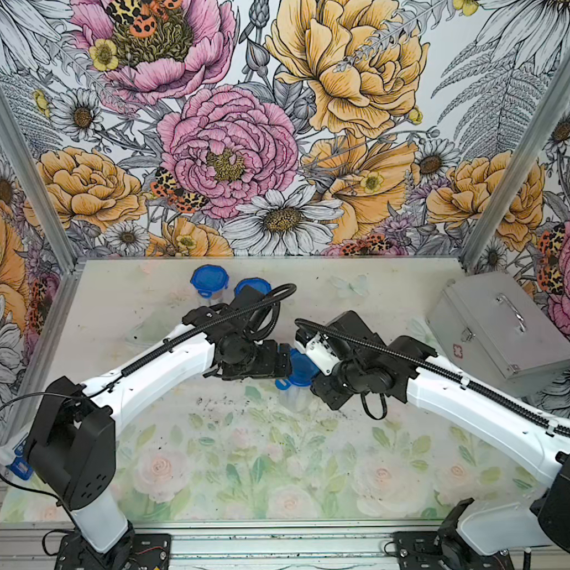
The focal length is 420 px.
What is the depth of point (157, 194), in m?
1.106
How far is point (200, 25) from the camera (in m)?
0.813
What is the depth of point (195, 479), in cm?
84.4
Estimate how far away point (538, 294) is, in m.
0.988
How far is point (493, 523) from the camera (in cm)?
57.6
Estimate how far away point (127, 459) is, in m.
0.864
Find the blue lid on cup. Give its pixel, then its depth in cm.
(208, 278), 100.9 cm
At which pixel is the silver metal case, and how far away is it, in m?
(490, 317), 0.914 m
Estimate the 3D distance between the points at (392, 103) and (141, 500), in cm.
98.2
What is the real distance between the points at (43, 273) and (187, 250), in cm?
39.6
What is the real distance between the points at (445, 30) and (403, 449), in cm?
84.8
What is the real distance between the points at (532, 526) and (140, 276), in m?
1.023
